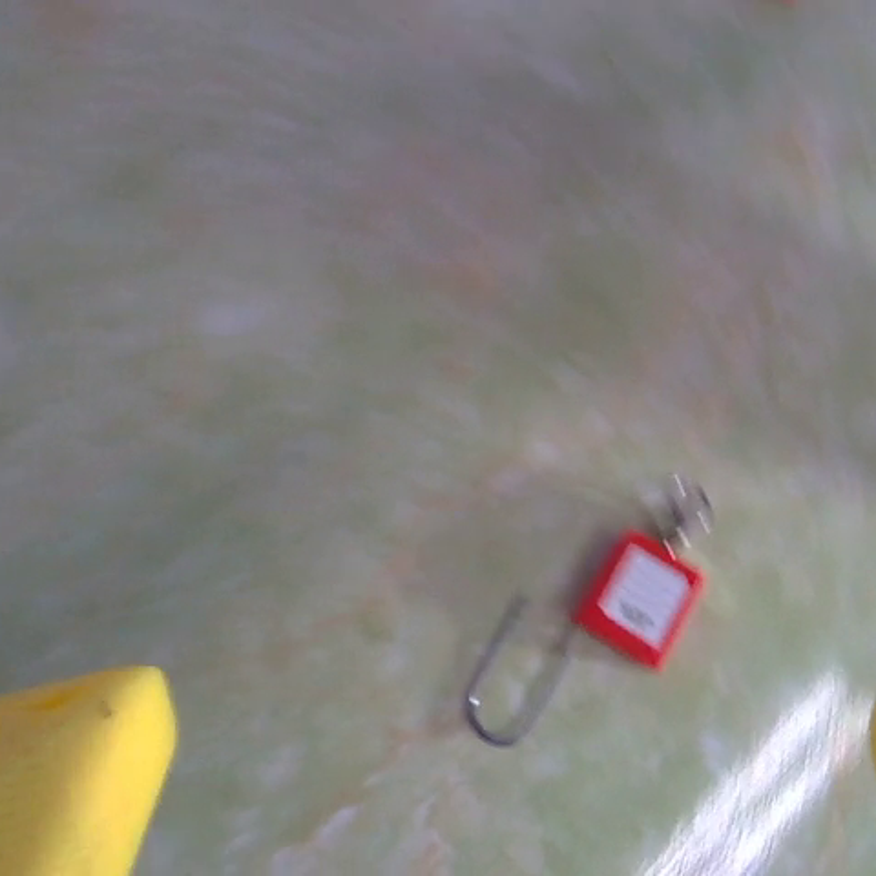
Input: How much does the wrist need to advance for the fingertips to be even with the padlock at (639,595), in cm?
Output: approx. 15.7 centimeters
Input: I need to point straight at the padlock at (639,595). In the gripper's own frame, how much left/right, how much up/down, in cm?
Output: 4.8 centimeters to the right / 12.7 centimeters down
